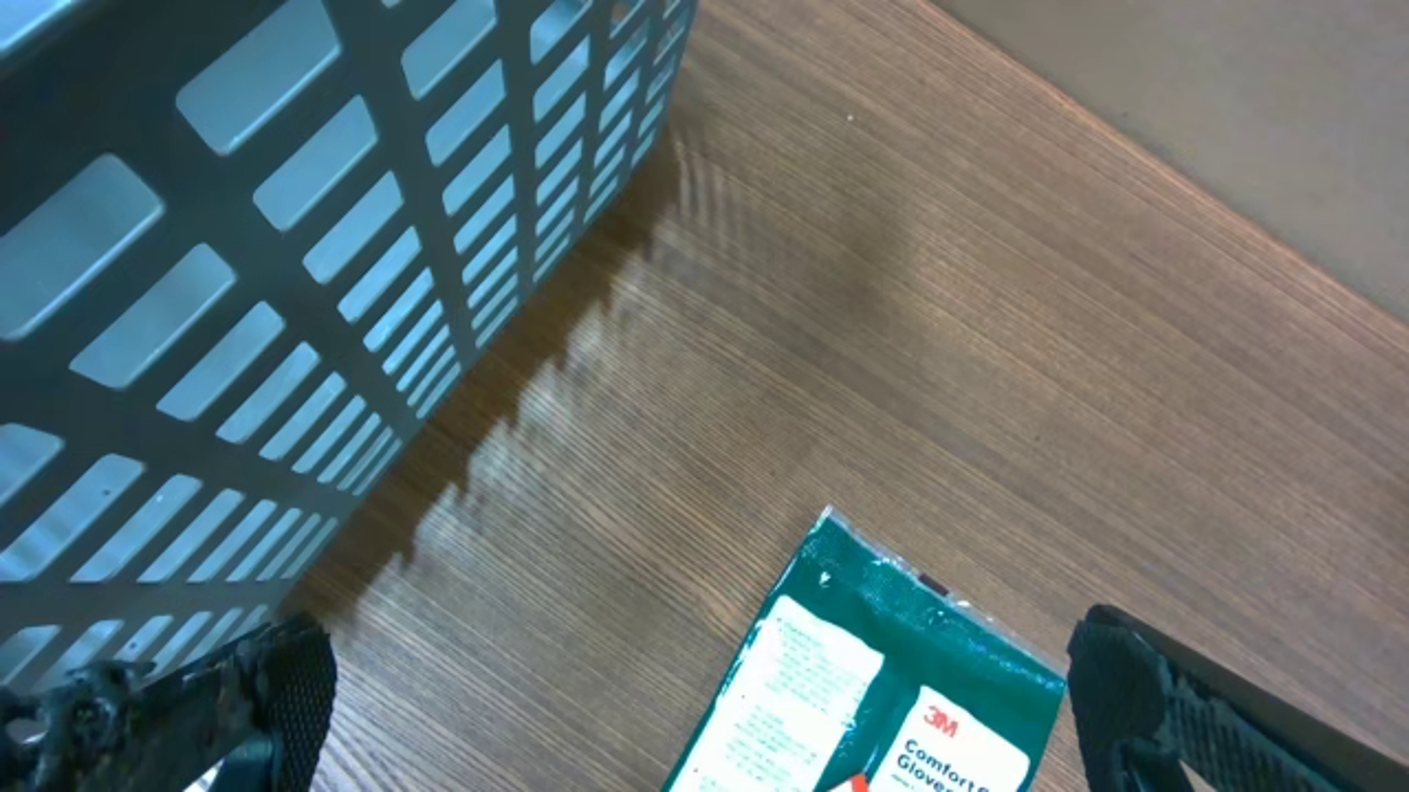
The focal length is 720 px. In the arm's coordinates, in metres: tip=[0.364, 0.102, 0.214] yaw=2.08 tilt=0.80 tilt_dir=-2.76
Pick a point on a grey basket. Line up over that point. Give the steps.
Grey basket: at (311, 174)
Where the gripper would land: (633, 644)
Offset right in the image ≈ -0.071 m
Offset up in the image ≈ 0.081 m
Image right, in the arm's axes = (cos(yaw), sin(yaw)) = (cos(2.08), sin(2.08)) = (-0.487, 0.873)
Image up, in the arm's axes = (-sin(yaw), cos(yaw)) = (-0.873, -0.487)
Move = offset right * image right + offset up * image up = -0.071 * (-0.487, 0.873) + 0.081 * (-0.873, -0.487) = (-0.036, -0.101) m
Target = tip + move = (0.364, 0.102) + (-0.036, -0.101) = (0.328, 0.001) m
Length of the move = sqrt((-0.036)^2 + (-0.101)^2) = 0.107 m
Lined up to begin with (within 0.02 m)? 0.107 >= 0.02, so no
